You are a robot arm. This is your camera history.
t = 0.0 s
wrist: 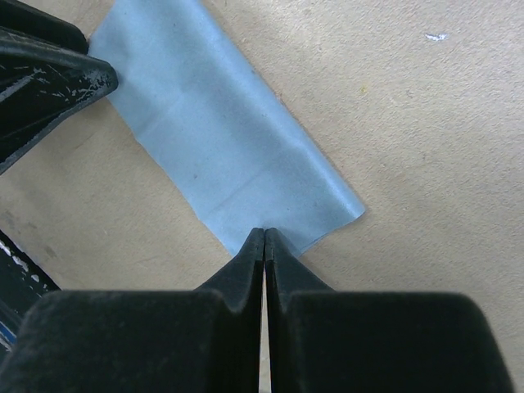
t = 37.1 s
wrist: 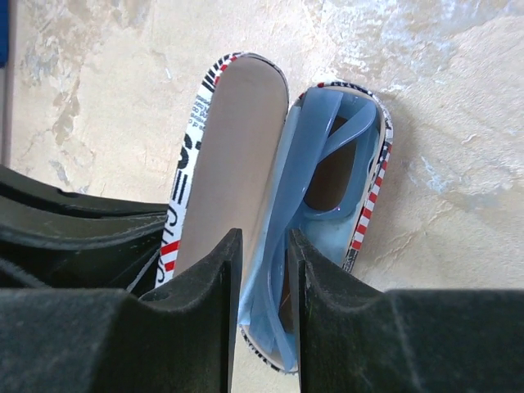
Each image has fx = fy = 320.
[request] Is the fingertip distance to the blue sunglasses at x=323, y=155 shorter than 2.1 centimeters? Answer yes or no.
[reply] no
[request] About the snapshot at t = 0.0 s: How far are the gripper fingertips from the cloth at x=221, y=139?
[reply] 4.8 centimeters
